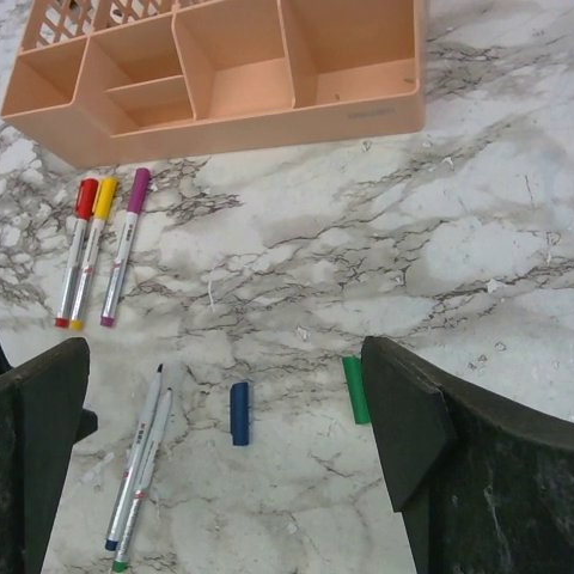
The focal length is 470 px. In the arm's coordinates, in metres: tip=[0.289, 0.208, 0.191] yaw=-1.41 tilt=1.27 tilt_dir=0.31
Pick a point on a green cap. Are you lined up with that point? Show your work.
Green cap: at (352, 377)
Where the gripper would land if lowered straight down: (351, 402)
Offset right in the picture ≈ 0.004 m
Offset up in the picture ≈ 0.014 m
Picture right, in the arm's axes = (cos(yaw), sin(yaw)) = (cos(-1.41), sin(-1.41)) = (0.160, -0.987)
Picture up, in the arm's axes = (-sin(yaw), cos(yaw)) = (0.987, 0.160)
Move = offset right · picture right + offset up · picture up = 0.004 · (0.160, -0.987) + 0.014 · (0.987, 0.160) = (0.014, -0.002) m
Goal = tip + move = (0.289, 0.208) + (0.014, -0.002) = (0.303, 0.206) m
Distance to move = √(0.014² + (-0.002)²) = 0.014 m
Lined up (within 0.02 m)? 0.014 < 0.02, so yes
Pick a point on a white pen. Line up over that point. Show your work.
White pen: at (117, 523)
Where the gripper would land if lowered straight down: (351, 402)
Offset right in the picture ≈ -0.173 m
Offset up in the picture ≈ -0.075 m
Picture right, in the arm's axes = (cos(yaw), sin(yaw)) = (cos(-1.41), sin(-1.41)) = (0.160, -0.987)
Picture up, in the arm's axes = (-sin(yaw), cos(yaw)) = (0.987, 0.160)
Move = offset right · picture right + offset up · picture up = -0.173 · (0.160, -0.987) + (-0.075) · (0.987, 0.160) = (-0.102, 0.159) m
Goal = tip + move = (0.289, 0.208) + (-0.102, 0.159) = (0.187, 0.367) m
Distance to move = √((-0.102)² + 0.159²) = 0.189 m
Lined up already (within 0.02 m)? 0.189 ≥ 0.02, so no
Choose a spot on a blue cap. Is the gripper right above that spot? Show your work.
Blue cap: at (239, 391)
Where the gripper would land if lowered straight down: (351, 402)
Offset right in the picture ≈ -0.072 m
Offset up in the picture ≈ 0.011 m
Picture right, in the arm's axes = (cos(yaw), sin(yaw)) = (cos(-1.41), sin(-1.41)) = (0.160, -0.987)
Picture up, in the arm's axes = (-sin(yaw), cos(yaw)) = (0.987, 0.160)
Move = offset right · picture right + offset up · picture up = -0.072 · (0.160, -0.987) + 0.011 · (0.987, 0.160) = (-0.001, 0.073) m
Goal = tip + move = (0.289, 0.208) + (-0.001, 0.073) = (0.288, 0.281) m
Distance to move = √((-0.001)² + 0.073²) = 0.073 m
Lined up (within 0.02 m)? 0.073 ≥ 0.02, so no
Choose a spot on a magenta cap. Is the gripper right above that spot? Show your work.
Magenta cap: at (141, 182)
Where the gripper would land if lowered straight down: (351, 402)
Offset right in the picture ≈ -0.160 m
Offset up in the picture ≈ 0.194 m
Picture right, in the arm's axes = (cos(yaw), sin(yaw)) = (cos(-1.41), sin(-1.41)) = (0.160, -0.987)
Picture up, in the arm's axes = (-sin(yaw), cos(yaw)) = (0.987, 0.160)
Move = offset right · picture right + offset up · picture up = -0.160 · (0.160, -0.987) + 0.194 · (0.987, 0.160) = (0.166, 0.189) m
Goal = tip + move = (0.289, 0.208) + (0.166, 0.189) = (0.455, 0.397) m
Distance to move = √(0.166² + 0.189²) = 0.252 m
Lined up (within 0.02 m)? 0.252 ≥ 0.02, so no
